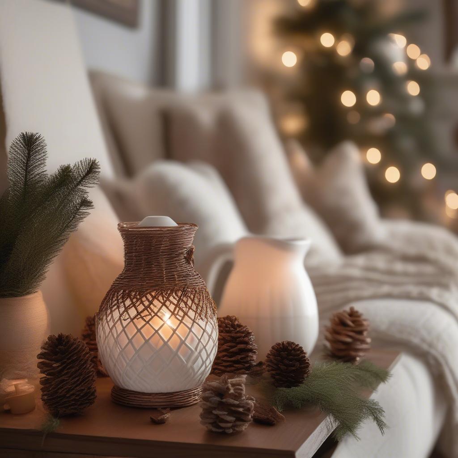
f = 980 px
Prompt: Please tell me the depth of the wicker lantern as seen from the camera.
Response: 1.09 m

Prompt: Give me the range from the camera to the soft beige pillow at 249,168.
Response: 2.19 m

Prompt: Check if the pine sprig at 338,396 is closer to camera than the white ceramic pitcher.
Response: Yes

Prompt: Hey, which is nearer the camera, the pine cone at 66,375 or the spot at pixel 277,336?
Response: The pine cone at 66,375

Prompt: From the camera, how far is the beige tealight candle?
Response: 1.10 m

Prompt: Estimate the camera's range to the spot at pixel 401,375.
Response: 1.38 m

